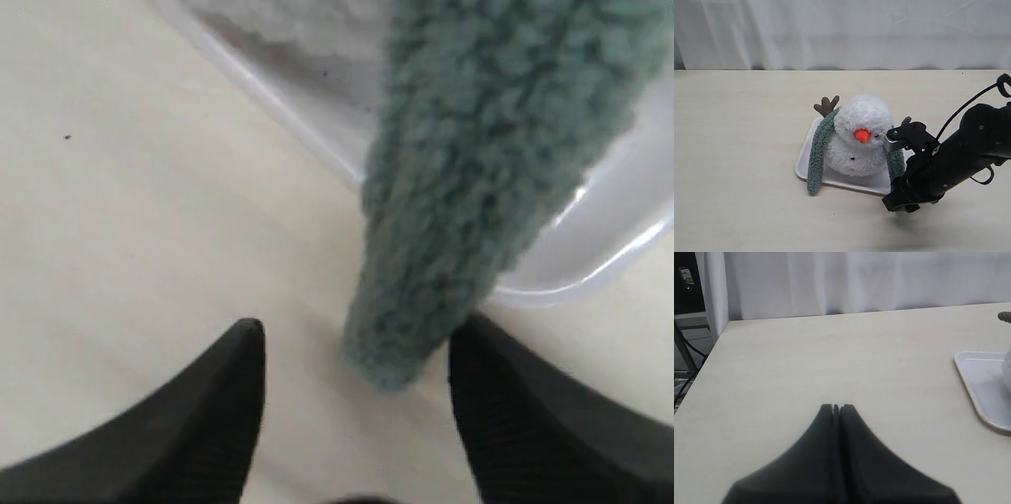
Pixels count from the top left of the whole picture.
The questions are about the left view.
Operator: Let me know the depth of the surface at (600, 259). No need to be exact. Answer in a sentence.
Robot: That's 16 cm.
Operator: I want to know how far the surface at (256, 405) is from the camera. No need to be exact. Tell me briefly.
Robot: Depth: 11 cm.
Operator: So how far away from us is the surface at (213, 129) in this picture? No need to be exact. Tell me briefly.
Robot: 18 cm or so.
